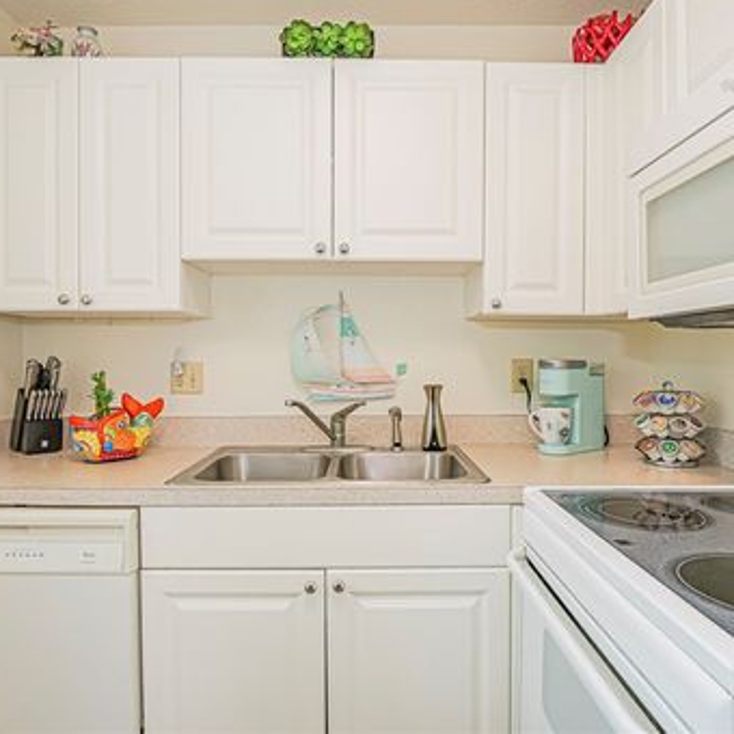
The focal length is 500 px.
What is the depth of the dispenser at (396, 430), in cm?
167.0
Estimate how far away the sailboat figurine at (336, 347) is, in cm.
180.1
